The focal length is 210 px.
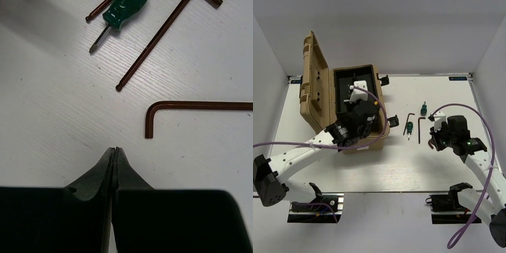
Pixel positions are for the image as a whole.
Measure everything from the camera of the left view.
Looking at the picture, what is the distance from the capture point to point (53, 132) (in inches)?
10.22

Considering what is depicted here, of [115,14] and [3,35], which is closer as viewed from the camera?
[115,14]

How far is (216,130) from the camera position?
10.33 inches

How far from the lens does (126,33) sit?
0.825ft

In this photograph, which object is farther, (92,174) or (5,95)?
(5,95)

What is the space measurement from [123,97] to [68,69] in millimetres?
76

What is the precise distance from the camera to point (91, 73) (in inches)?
10.02

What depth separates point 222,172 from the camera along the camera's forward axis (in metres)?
0.267

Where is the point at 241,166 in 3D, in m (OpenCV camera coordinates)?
(0.149, 0.052, 0.267)

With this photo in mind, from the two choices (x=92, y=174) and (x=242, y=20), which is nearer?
(x=92, y=174)

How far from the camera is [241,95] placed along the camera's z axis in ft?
0.850

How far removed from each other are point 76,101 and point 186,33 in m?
0.159

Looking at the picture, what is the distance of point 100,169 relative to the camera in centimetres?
10.1

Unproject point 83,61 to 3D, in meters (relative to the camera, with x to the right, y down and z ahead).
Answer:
(-0.053, -0.080, 0.253)

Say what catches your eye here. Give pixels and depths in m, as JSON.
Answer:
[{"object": "green screwdriver", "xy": [120, 11], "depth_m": 0.227}, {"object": "table", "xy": [24, 105], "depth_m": 0.256}, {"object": "hex key", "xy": [213, 106], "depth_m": 0.254}]

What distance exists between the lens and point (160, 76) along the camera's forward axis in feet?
0.840

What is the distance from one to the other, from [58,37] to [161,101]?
14.9 cm

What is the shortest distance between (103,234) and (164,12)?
25.6 cm
